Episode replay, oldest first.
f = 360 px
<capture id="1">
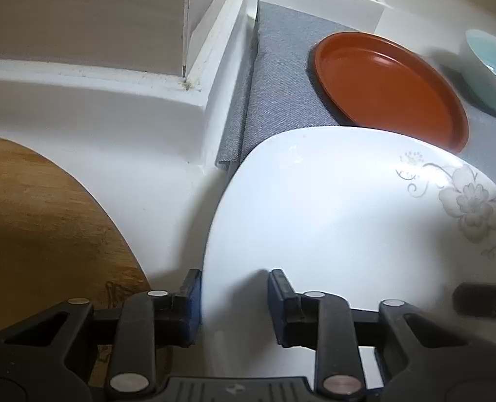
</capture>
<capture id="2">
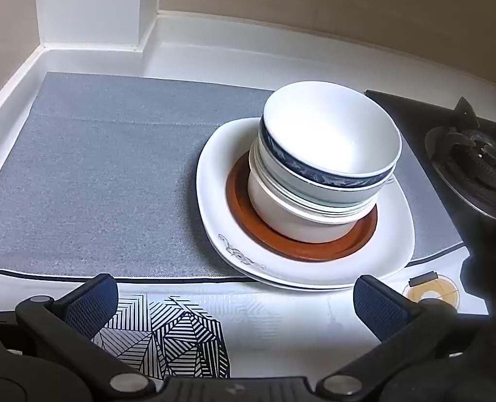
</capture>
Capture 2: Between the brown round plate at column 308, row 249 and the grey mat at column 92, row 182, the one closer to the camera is the brown round plate.
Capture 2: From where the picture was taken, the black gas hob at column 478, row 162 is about 409 mm away.
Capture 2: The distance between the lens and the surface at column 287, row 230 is 281 mm.
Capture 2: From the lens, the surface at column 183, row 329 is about 256 mm away.
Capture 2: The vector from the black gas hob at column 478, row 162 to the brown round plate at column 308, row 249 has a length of 295 mm.
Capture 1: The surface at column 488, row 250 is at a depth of 195 mm.
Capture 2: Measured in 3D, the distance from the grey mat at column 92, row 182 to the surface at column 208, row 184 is 123 mm.
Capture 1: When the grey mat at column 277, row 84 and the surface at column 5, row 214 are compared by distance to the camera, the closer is the surface at column 5, row 214.
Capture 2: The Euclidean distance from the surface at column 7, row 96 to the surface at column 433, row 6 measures 671 mm.
